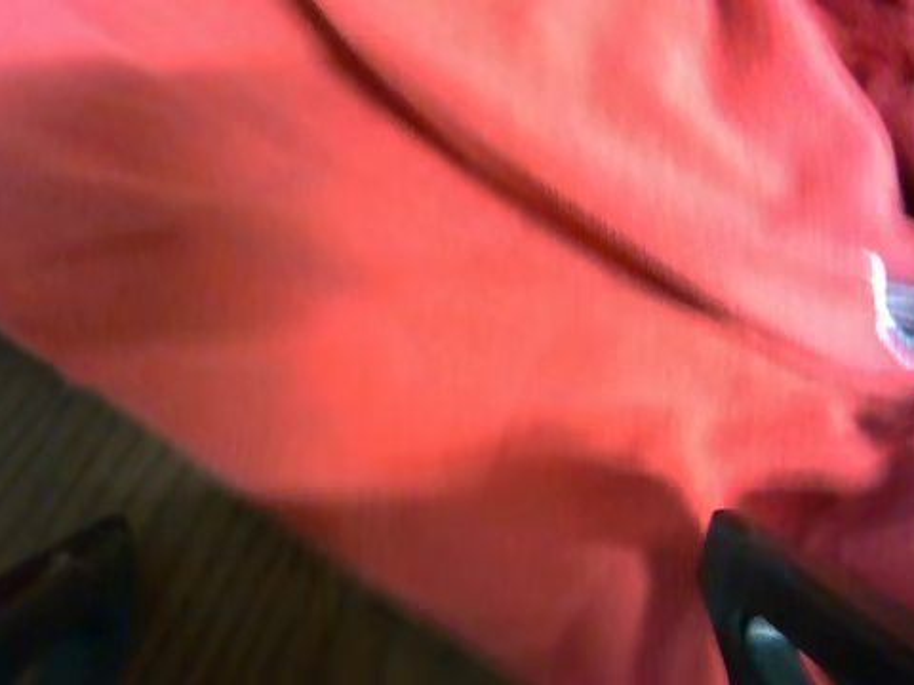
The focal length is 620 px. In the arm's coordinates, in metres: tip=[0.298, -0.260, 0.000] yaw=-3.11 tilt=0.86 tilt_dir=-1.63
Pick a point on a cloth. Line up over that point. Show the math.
Cloth: pixel (438, 244)
Spot straight below the gripper: (408, 569)
Error right in the picture ≈ 0.005 m
Error up in the picture ≈ 0.060 m
Picture right, in the arm's axes = (cos(yaw), sin(yaw)) = (cos(-3.11), sin(-3.11)) = (-1.000, -0.032)
Picture up, in the arm's axes = (-sin(yaw), cos(yaw)) = (0.032, -1.000)
Move = error right × picture right + error up × picture up = 0.005 × (-1.000, -0.032) + 0.060 × (0.032, -1.000) = (-0.003, -0.060) m
New position = tip + move = (0.298, -0.260) + (-0.003, -0.060) = (0.295, -0.320) m
Distance to move = √((-0.003)² + (-0.060)²) = 0.060 m
Already lined up (within 0.02 m)? 0.060 ≥ 0.02, so no
